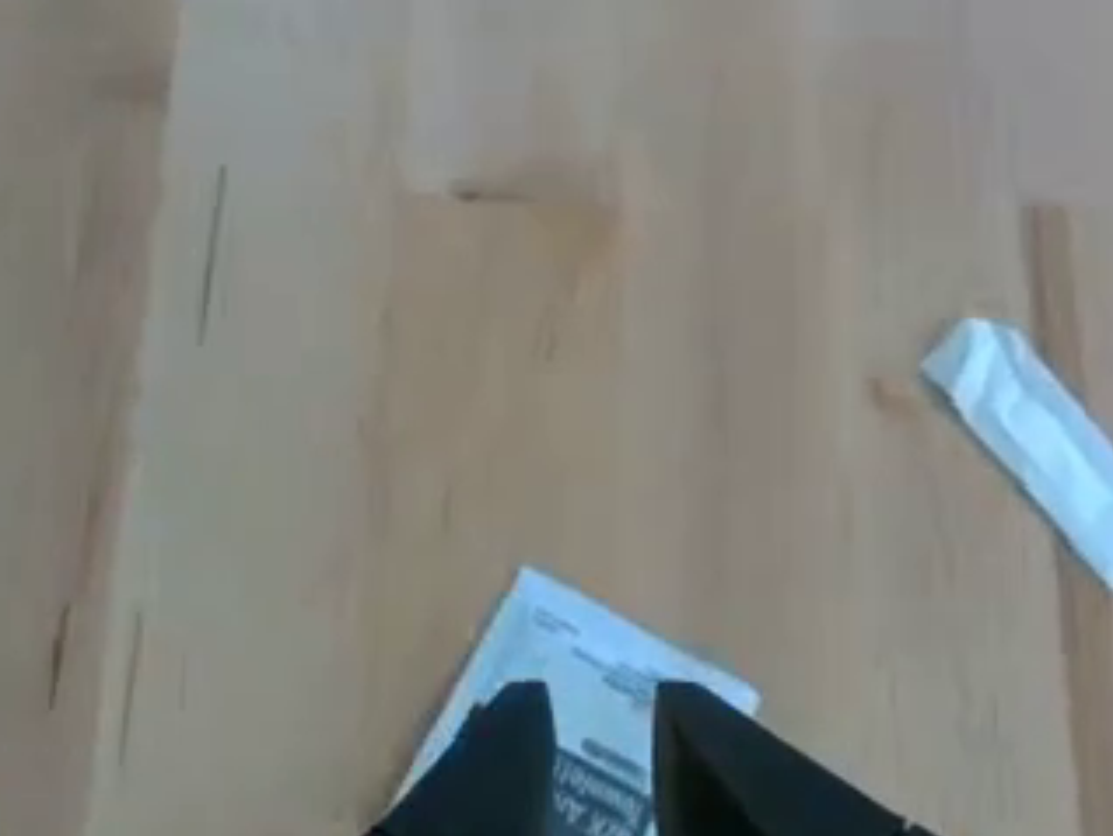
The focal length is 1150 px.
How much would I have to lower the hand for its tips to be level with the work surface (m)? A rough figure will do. 0.09
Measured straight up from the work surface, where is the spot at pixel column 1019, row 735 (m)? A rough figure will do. 0.00
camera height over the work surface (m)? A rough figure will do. 0.20
